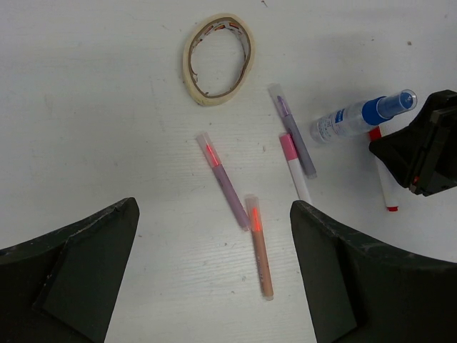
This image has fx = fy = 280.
In the direction the gripper is pointing, how far off is the orange pen at pixel column 251, row 199?
A) 2.1 cm
B) 4.6 cm
C) 10.1 cm
D) 1.0 cm
C)
What is the depth value of the thin purple pen at pixel column 205, row 143?
A) 130.5 cm
B) 50.7 cm
C) 81.3 cm
D) 31.6 cm
D)
Align with the orange pen at pixel column 251, row 199: left or right?
A) left
B) right
B)
Left or right: which way must the jaws travel to line up with the thin purple pen at pixel column 205, row 143?
A) left
B) right
A)
